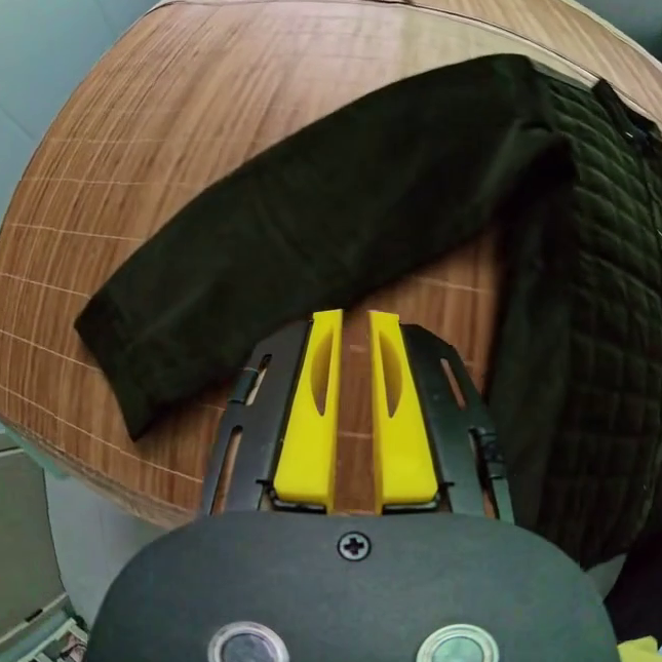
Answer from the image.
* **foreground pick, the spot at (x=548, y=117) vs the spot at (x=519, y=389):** The spot at (x=519, y=389).
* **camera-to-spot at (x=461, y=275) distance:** 9.0 inches.
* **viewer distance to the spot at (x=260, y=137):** 9.8 inches.
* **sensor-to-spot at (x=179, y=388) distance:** 7.9 inches.
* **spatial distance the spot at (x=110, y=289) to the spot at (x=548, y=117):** 20.6 inches.
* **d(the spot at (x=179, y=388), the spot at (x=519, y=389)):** 10.5 inches.
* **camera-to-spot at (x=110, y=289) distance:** 8.3 inches.
